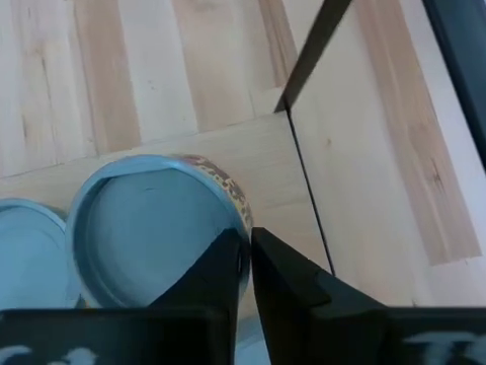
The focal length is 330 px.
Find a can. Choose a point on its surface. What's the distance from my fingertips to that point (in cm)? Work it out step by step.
Where the fingertips would meet: at (244, 243), depth ~ 11.0 cm
Can: at (157, 203), depth ~ 11.4 cm
Ahead = object depth - fingertip depth = 11.4 - 11.0 = 0.4 cm
Right of the fingertips ~ -3.0 cm
Down from the fingertips ~ -1.3 cm
Straight-line distance = sqrt(ahead**2 + right**2 + down**2) = sqrt(0.4**2 + (-3.0)**2 + (-1.3)**2) = 3.3 cm
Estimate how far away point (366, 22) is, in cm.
25.7
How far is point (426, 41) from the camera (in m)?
0.253
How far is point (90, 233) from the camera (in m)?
0.119
